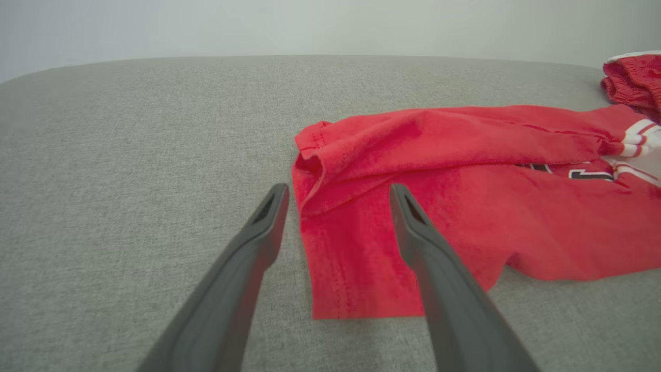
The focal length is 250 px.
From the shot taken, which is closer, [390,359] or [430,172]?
[390,359]

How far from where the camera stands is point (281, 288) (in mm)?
124

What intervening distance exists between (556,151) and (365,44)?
0.386m

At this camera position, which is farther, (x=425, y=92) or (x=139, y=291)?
(x=425, y=92)

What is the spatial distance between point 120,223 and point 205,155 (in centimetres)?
6.3

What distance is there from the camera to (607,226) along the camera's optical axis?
162 mm

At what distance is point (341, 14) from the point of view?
432 mm

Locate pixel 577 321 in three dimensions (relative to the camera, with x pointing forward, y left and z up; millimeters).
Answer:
(129, -134, -78)

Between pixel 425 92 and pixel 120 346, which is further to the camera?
pixel 425 92

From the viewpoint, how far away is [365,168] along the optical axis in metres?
0.141

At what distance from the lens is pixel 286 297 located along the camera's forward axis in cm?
12.1

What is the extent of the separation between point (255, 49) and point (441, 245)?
463mm

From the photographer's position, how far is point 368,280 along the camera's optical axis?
5.04 inches

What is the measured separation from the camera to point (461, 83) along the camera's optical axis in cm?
29.1

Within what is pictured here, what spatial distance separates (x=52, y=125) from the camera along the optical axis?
18.3 cm

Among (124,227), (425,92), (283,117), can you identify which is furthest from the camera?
(425,92)

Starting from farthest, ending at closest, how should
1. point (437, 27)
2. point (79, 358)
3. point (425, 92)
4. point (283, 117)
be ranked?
point (437, 27), point (425, 92), point (283, 117), point (79, 358)

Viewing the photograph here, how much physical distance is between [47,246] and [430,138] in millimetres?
218

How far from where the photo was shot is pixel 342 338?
11.5cm

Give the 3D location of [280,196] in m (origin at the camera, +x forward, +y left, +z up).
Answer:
(0.099, 0.019, -0.007)

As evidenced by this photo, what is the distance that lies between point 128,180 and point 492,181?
222mm

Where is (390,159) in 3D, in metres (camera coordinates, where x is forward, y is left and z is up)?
(0.143, -0.034, 0.010)

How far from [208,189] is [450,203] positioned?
141 millimetres
